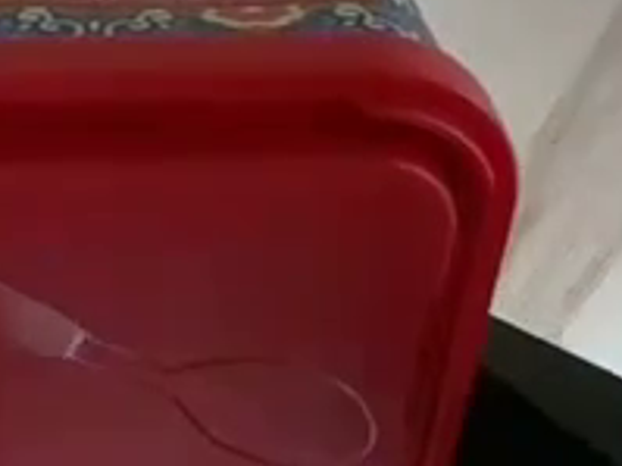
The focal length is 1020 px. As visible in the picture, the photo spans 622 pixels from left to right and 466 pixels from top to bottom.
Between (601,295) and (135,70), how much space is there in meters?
0.141

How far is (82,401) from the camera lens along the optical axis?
7.5 cm

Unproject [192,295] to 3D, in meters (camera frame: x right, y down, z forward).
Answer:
(-0.008, 0.004, 0.070)

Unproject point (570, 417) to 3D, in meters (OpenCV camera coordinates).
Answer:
(0.017, 0.013, 0.078)

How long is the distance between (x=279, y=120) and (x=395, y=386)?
0.078 feet

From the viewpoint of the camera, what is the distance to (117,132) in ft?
0.207

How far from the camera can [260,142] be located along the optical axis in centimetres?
6.5

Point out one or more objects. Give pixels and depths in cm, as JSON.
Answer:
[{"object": "red-lidded tin", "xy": [154, 270], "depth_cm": 6.9}]

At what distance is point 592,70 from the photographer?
0.163 metres

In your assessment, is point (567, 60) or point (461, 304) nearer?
point (461, 304)

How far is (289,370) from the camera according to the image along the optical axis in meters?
0.076

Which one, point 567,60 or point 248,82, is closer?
point 248,82

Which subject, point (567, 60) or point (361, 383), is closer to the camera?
point (361, 383)

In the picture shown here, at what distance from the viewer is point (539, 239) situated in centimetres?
18.1

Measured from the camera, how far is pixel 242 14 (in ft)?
0.231

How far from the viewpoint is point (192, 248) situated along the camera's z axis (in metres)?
0.068
